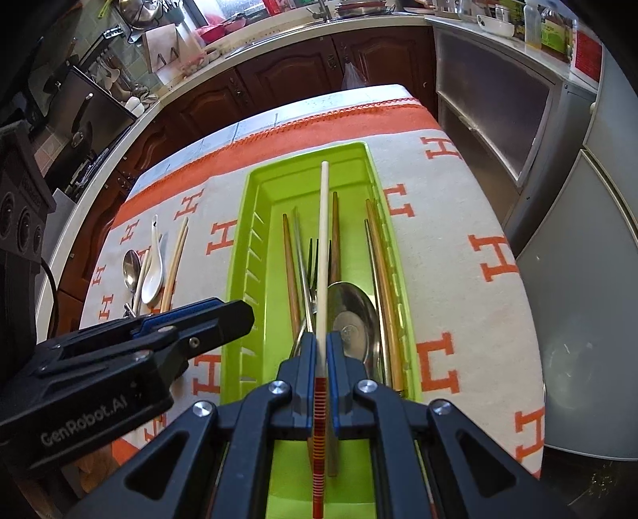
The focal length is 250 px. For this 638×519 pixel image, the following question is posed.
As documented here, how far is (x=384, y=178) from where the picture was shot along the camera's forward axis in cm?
23.2

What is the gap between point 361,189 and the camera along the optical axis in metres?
0.228

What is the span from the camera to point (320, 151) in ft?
0.679

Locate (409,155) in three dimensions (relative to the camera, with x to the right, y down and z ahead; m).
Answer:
(0.101, -0.135, 0.239)

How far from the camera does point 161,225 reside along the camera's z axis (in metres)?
0.315

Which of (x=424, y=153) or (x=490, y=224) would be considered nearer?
(x=490, y=224)

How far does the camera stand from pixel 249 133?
0.369 m

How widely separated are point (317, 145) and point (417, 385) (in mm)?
293

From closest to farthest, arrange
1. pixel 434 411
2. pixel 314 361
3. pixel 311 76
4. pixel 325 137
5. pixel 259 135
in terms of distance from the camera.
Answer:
1. pixel 434 411
2. pixel 314 361
3. pixel 325 137
4. pixel 259 135
5. pixel 311 76

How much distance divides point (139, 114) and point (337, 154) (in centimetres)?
104.2

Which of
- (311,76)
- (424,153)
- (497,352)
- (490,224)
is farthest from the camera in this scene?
(311,76)

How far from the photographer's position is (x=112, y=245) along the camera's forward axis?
361mm

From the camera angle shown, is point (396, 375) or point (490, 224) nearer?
point (396, 375)

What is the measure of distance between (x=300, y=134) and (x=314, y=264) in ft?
0.733

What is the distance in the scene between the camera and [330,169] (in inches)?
8.73

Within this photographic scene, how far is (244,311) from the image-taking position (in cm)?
12.4

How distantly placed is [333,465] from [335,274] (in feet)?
0.475

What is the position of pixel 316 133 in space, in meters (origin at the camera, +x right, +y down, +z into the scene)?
(-0.005, -0.199, 0.302)

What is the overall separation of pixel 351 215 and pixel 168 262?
0.232 metres

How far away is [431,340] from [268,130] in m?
0.381

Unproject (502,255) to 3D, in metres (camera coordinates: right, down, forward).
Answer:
(0.154, -0.017, 0.163)

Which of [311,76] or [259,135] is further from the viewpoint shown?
[311,76]

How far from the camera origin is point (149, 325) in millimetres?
105
